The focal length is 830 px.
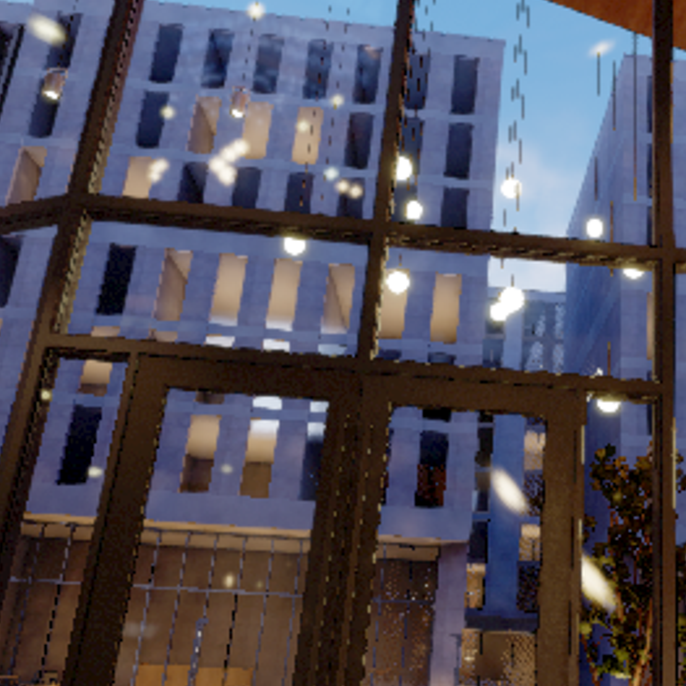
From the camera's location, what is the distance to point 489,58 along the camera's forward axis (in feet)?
115

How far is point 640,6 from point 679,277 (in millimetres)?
22353

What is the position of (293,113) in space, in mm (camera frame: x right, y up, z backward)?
(-1513, 9021, -34967)

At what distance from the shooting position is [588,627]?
7308mm

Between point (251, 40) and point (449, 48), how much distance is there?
26.5 ft

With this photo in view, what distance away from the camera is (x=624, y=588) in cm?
696

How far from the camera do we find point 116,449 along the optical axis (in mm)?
5456

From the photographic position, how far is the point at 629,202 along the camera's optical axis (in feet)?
105

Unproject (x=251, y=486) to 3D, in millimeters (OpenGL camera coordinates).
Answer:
(-3525, -6396, -37861)

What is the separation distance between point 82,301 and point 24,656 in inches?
586

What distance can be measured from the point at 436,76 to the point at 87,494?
20.8 metres

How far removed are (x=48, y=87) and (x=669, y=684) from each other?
8.76 metres

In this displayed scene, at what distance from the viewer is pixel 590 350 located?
3704 cm

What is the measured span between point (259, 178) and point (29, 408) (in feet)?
99.3

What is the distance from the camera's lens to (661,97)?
597 cm

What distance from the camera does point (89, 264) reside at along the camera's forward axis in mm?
33397

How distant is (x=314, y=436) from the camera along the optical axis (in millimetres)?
32018

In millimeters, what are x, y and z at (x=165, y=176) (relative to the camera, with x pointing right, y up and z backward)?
(-6228, 6228, -34457)
